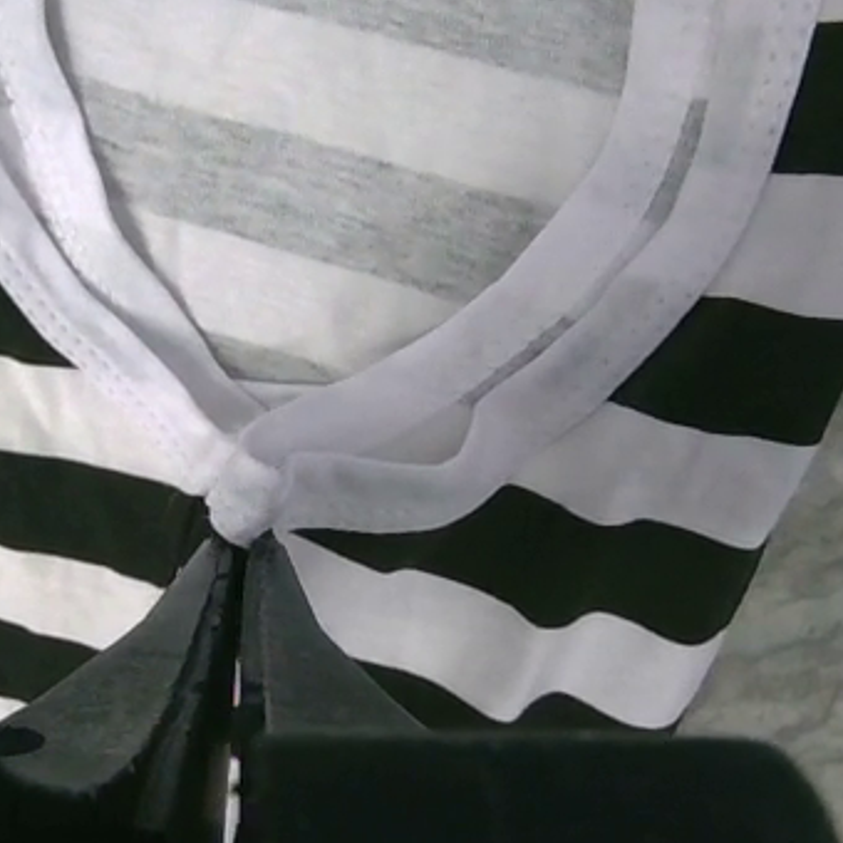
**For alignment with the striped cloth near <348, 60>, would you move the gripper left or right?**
right

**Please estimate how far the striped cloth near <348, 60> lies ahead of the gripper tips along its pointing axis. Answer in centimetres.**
7.1

